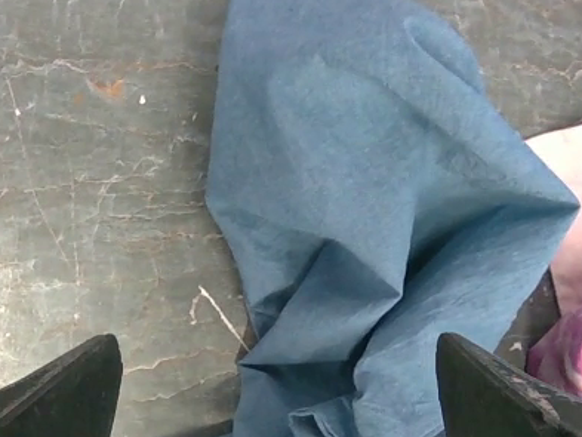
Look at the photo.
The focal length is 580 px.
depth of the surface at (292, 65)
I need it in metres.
0.290 m
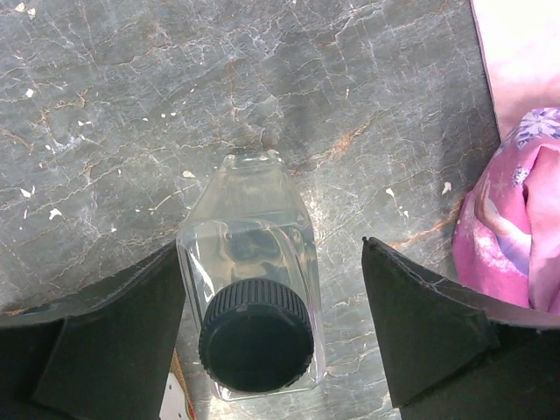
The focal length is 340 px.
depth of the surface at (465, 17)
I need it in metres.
0.240 m
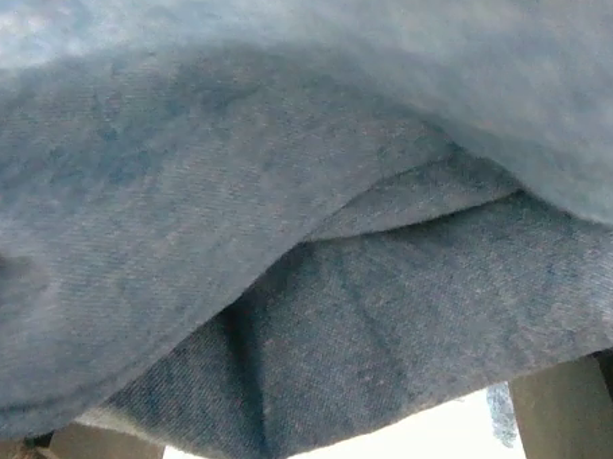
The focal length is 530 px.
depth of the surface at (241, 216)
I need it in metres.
0.067 m
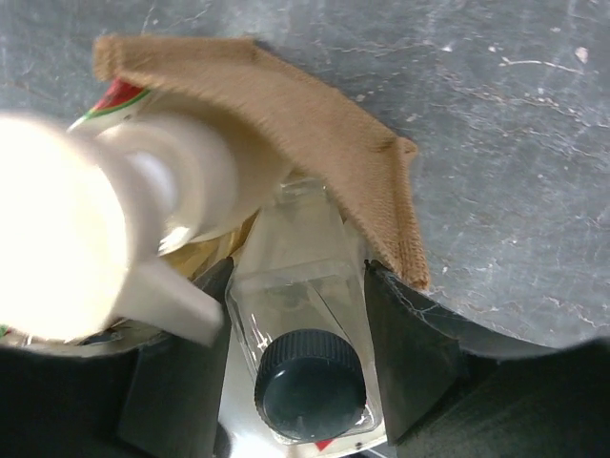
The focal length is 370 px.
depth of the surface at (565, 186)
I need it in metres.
0.248 m
